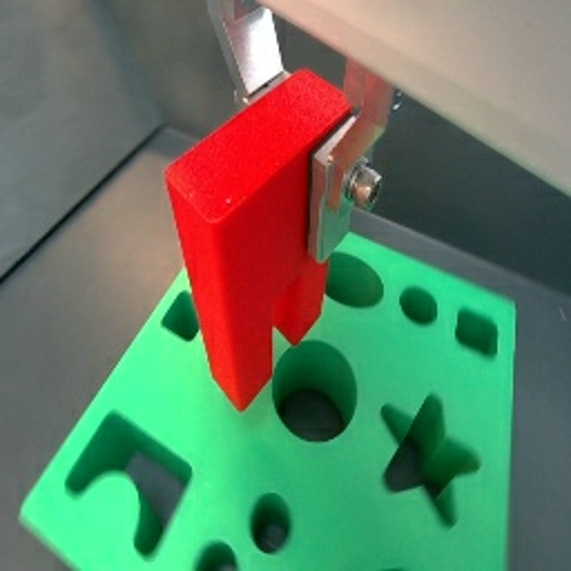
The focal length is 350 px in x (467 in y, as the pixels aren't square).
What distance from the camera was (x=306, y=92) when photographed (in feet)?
0.395

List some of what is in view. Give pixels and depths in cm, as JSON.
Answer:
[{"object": "peg", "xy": [257, 246], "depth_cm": 11.5}]

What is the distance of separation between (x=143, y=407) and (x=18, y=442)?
0.116m

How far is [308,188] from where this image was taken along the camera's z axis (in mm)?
120

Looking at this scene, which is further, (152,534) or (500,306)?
(500,306)

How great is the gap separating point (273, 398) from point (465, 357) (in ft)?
0.415

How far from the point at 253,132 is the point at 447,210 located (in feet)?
0.907

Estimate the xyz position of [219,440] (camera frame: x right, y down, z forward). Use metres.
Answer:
(-0.034, 0.067, 0.199)

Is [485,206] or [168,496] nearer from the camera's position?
[168,496]

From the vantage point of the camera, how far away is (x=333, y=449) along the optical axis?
0.646 feet

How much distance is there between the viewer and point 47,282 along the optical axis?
32.2 centimetres

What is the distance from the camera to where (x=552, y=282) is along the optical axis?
315 millimetres

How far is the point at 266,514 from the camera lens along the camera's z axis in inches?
7.71

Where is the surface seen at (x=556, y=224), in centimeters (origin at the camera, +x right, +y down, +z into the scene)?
(23.4, -3.9, 29.1)

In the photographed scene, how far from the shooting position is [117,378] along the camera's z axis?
21.9 cm

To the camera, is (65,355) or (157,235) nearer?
(65,355)

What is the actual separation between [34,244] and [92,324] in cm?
10.7

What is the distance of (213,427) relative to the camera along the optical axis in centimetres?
20.3
